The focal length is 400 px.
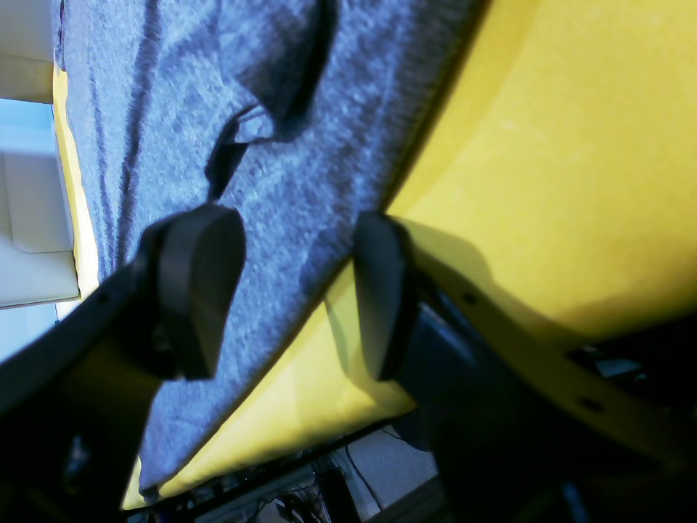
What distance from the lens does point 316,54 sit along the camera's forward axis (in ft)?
0.429

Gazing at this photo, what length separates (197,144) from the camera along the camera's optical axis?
223 millimetres

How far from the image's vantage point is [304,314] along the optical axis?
157mm

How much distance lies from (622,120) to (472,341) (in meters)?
0.055

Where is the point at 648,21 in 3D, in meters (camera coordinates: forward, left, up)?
(0.079, -0.056, 0.045)

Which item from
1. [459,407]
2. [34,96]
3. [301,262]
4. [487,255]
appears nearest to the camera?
[459,407]

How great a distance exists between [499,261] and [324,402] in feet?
0.295

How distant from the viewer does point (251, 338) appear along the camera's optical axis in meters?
0.180

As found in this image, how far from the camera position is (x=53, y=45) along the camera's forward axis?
28.46 inches

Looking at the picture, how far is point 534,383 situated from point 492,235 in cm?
5.2

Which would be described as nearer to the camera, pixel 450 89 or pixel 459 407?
pixel 459 407

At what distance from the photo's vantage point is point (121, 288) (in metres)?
0.077

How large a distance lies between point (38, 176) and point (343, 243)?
3.420 ft

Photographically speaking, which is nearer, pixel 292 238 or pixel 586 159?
pixel 586 159

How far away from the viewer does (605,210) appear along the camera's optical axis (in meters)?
0.088

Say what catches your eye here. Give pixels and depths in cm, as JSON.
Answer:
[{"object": "small pucker", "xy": [238, 146], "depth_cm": 17.3}]

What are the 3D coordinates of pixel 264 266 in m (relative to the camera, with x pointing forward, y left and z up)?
(0.167, 0.036, -0.002)

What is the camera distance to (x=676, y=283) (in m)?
0.082
